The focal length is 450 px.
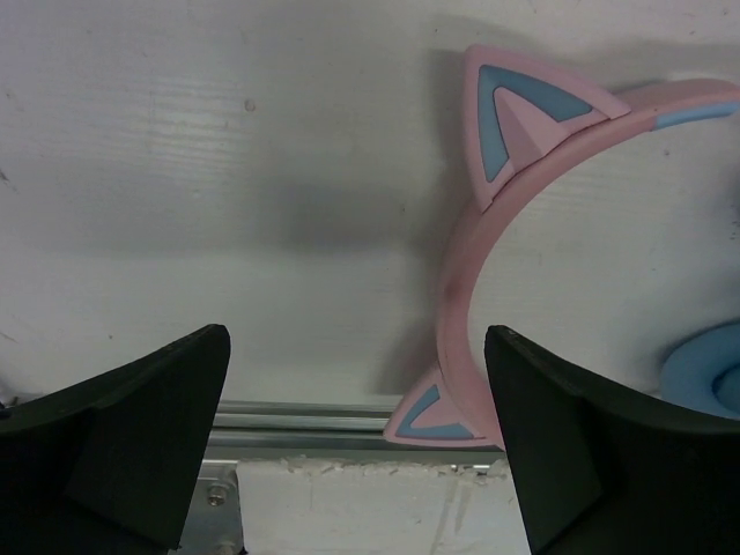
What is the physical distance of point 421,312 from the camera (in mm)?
210

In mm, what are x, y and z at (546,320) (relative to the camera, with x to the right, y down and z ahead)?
(83, 18, 215)

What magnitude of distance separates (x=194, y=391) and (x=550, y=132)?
0.434 feet

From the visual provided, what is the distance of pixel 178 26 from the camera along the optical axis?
145 millimetres

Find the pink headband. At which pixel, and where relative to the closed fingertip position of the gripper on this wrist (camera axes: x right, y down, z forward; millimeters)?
(457,290), offset (38, -14, 22)

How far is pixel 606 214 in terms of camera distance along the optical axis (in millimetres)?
188

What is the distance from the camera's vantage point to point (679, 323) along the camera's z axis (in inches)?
8.67

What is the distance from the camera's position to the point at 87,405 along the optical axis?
82 millimetres

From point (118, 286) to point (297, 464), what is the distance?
13.6 centimetres

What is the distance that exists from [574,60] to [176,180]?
0.496ft

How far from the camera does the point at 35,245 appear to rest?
0.602ft

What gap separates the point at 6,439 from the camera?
0.198ft

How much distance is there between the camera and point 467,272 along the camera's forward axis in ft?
0.55

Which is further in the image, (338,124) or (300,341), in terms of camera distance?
(300,341)

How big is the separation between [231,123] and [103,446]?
119 millimetres

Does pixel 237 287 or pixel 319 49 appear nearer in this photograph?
pixel 319 49

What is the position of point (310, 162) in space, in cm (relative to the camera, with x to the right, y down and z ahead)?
(-2.4, -4.6, 17.1)
